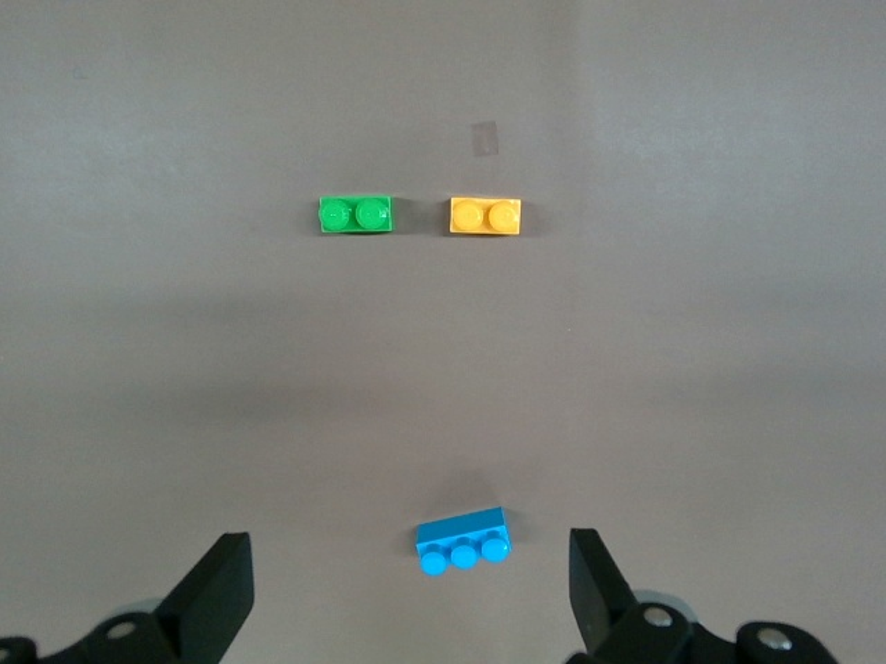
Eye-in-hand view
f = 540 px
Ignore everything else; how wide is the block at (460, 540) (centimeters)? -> approx. 5.5 cm
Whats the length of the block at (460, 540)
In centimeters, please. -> approx. 9.4 cm
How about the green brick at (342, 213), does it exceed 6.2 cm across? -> nope
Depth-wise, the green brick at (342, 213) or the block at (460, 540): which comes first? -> the green brick
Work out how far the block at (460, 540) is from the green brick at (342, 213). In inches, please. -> approx. 13.4 in
